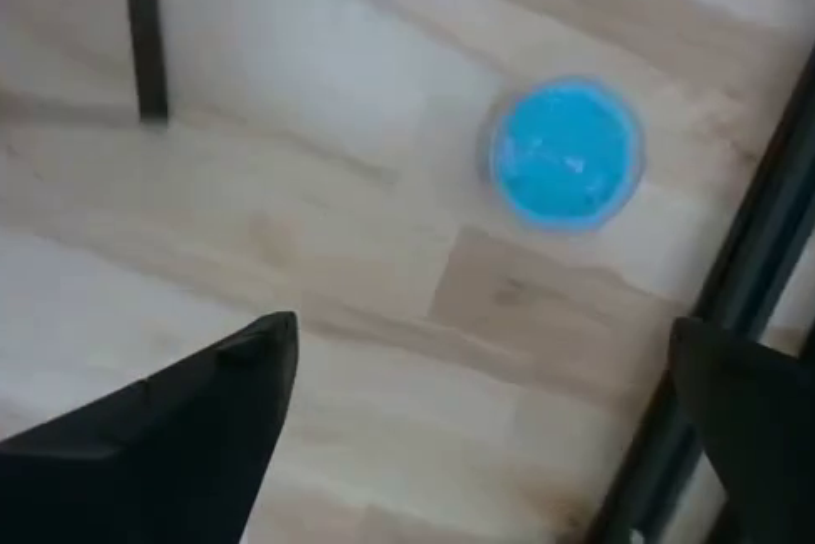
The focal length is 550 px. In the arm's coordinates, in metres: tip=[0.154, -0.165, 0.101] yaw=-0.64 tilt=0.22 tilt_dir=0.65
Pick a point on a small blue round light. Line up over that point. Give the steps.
Small blue round light: at (566, 153)
Going straight down, the gripper lands at: (444, 247)
Offset right in the picture ≈ 0.039 m
Offset up in the picture ≈ 0.038 m
Picture right, in the arm's axes = (cos(yaw), sin(yaw)) = (cos(-0.64), sin(-0.64)) = (0.802, -0.597)
Picture up, in the arm's axes = (-sin(yaw), cos(yaw)) = (0.597, 0.802)
Move = offset right × picture right + offset up × picture up = 0.039 × (0.802, -0.597) + 0.038 × (0.597, 0.802) = (0.054, 0.007) m
Target = tip + move = (0.154, -0.165) + (0.054, 0.007) = (0.208, -0.158) m
Distance to move = √(0.054² + 0.007²) = 0.054 m
Lined up already (within 0.02 m)? 0.054 ≥ 0.02, so no
